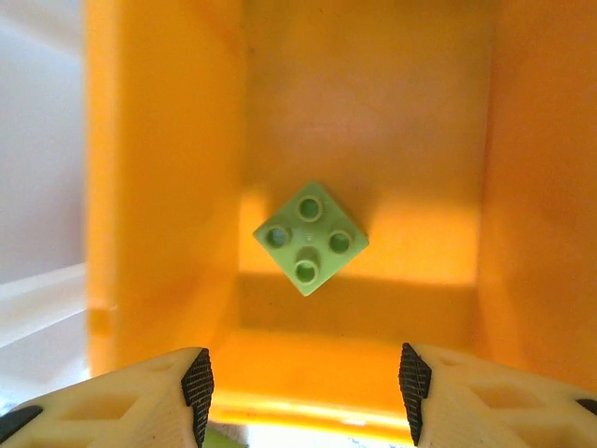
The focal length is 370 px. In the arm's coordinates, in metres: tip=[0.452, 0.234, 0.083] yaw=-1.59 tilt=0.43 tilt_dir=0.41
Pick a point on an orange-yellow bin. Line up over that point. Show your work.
Orange-yellow bin: at (159, 187)
Spot straight below the gripper: (331, 301)
Error right in the picture ≈ -0.043 m
Error up in the picture ≈ 0.047 m
Picture right, in the arm's axes = (cos(yaw), sin(yaw)) = (cos(-1.59), sin(-1.59)) = (-0.019, -1.000)
Picture up, in the arm's axes = (-sin(yaw), cos(yaw)) = (1.000, -0.019)
Move = error right × picture right + error up × picture up = -0.043 × (-0.019, -1.000) + 0.047 × (1.000, -0.019) = (0.048, 0.042) m
Goal = tip + move = (0.452, 0.234) + (0.048, 0.042) = (0.500, 0.276) m
Length of the move = √(0.048² + 0.042²) = 0.064 m
Already lined up (within 0.02 m)? 0.064 ≥ 0.02, so no
